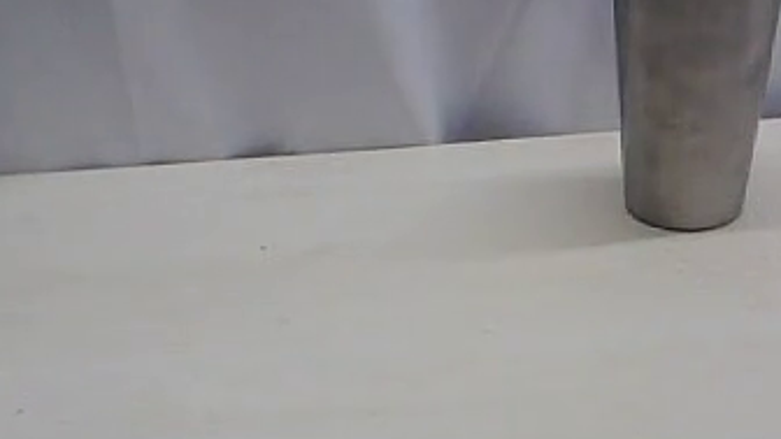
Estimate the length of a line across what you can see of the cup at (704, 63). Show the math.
True span ≈ 7.0 cm
Endpoints: (619, 63), (770, 63)
Span in the image = 770 - 619 = 151 px
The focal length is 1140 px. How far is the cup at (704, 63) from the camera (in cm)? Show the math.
Depth = focal length * true span / span in the image = 1140 * 7.0 / 151 = 52.8 cm
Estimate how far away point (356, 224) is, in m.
0.595
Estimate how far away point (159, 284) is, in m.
0.546
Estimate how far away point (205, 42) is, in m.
0.628
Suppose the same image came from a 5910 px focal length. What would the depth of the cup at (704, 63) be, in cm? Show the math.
Depth = focal length * true span / span in the image = 5910 * 7.0 / 151 = 274.0 cm
